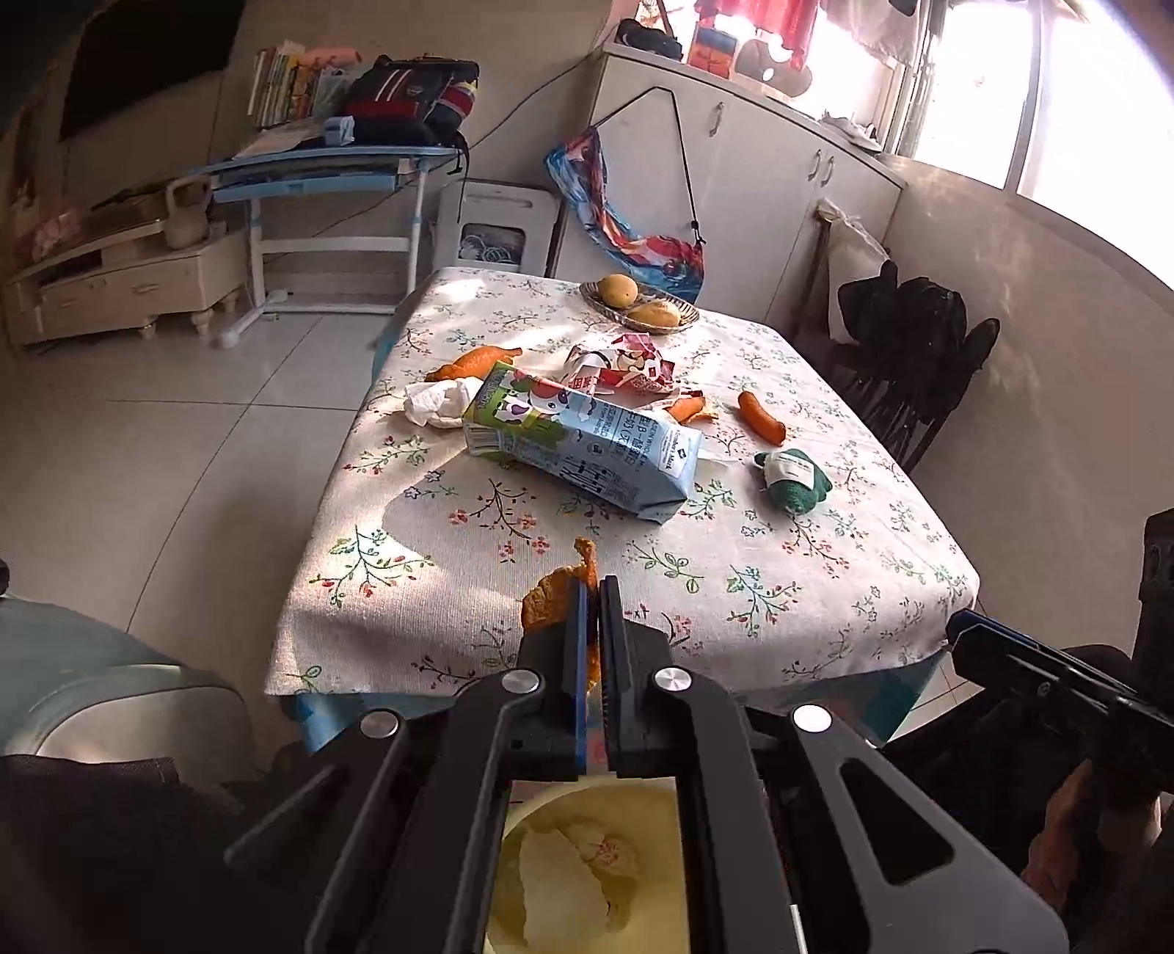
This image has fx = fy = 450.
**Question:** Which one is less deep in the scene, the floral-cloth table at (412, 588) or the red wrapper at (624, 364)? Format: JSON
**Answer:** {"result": "floral-cloth table"}

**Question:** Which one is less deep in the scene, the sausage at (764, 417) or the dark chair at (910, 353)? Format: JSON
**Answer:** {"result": "sausage"}

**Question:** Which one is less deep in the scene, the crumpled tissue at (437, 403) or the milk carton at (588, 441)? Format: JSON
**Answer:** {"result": "milk carton"}

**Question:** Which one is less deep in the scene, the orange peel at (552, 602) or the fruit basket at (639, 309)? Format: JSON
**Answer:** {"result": "orange peel"}

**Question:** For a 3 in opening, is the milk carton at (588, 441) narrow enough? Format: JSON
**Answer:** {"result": true}

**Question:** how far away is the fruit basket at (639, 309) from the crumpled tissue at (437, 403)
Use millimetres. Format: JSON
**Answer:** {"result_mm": 298}

